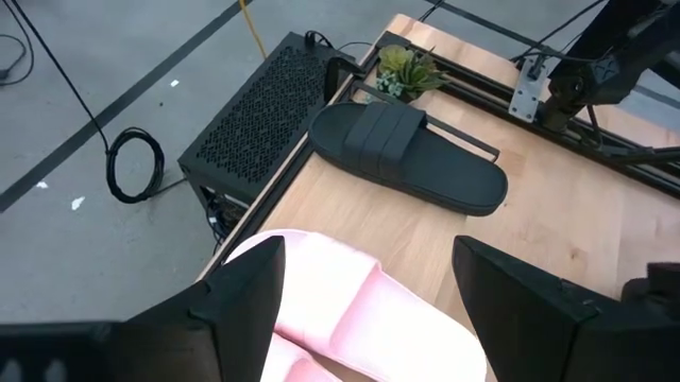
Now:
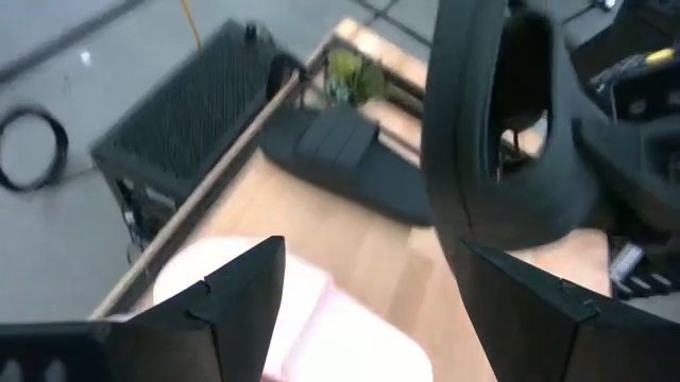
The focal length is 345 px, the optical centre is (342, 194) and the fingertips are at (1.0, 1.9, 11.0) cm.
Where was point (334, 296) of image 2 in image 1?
[379, 282]
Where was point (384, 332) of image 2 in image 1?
[432, 318]
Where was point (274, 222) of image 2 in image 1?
[326, 215]
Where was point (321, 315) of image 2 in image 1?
[366, 299]
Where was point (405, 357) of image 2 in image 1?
[454, 343]
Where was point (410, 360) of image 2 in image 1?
[460, 346]
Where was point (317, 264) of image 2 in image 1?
[366, 252]
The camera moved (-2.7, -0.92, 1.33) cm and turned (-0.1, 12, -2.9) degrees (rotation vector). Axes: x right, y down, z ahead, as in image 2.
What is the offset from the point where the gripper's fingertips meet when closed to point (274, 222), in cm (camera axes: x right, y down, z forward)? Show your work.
In image 1: (326, 215)
Lens distortion: small
Corrected for the turn = (326, 215) rotated by (0.1, -12, 2.9) degrees = (251, 212)
Shift in x = 251 - 274 = -23 px
Pixels from centre = 251 - 342 = -91 px
Depth = (focal length * move right - pixels from centre * move ahead) / shift = (345 * (-2.7) - (-91) * 1.33) / (-23) = (-931.5 - (-121.03)) / (-23) = -810.47 / (-23) = 35.2 cm
Right of the camera = (x - centre x) * depth / focal length = (274 - 342) * 35.2 / 345 = -6.9 cm
Down from the camera = (y - centre y) * depth / focal length = (222 - 194) * 35.2 / 345 = 2.9 cm
From the fingertips = (right, down, depth) - fingertips = (-6.9, 2.9, 35.2) - (1.0, 1.9, 11.0) = (-7.9, 1.0, 24.2) cm
Would the fingertips close on that exact spot? no
